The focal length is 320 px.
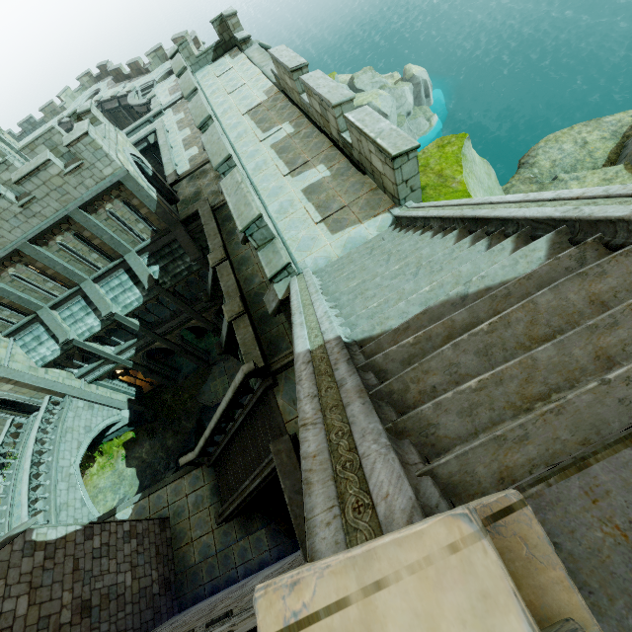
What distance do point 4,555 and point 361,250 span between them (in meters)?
13.4

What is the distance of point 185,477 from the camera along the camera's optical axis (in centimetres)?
1577

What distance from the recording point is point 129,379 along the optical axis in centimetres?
2712

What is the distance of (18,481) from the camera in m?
19.0

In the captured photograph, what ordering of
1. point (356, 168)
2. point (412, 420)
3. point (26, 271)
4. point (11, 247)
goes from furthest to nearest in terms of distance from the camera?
point (26, 271) → point (11, 247) → point (356, 168) → point (412, 420)

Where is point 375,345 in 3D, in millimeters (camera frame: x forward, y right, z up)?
(3035, 574, -280)

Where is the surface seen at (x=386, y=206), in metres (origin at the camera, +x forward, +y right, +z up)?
(7.53, 1.68, 2.60)

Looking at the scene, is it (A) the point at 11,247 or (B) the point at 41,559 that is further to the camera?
(A) the point at 11,247

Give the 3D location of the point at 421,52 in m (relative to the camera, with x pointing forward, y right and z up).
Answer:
(61.66, 20.52, 51.35)

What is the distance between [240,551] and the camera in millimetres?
13227

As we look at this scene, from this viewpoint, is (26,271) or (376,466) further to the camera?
(26,271)

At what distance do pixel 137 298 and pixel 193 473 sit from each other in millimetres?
10916

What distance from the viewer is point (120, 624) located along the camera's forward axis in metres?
11.0

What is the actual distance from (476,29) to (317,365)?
81.0m

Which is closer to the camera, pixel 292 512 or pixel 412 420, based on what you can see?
pixel 412 420

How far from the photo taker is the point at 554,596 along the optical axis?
908 mm

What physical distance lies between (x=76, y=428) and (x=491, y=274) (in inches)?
1026

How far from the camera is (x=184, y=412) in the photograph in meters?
25.4

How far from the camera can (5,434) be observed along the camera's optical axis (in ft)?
65.3

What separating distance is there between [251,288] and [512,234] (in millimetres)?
12185

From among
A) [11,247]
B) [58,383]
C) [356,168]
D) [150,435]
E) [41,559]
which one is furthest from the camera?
[150,435]

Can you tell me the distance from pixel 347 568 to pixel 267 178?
1043cm

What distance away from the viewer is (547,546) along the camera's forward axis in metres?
0.96
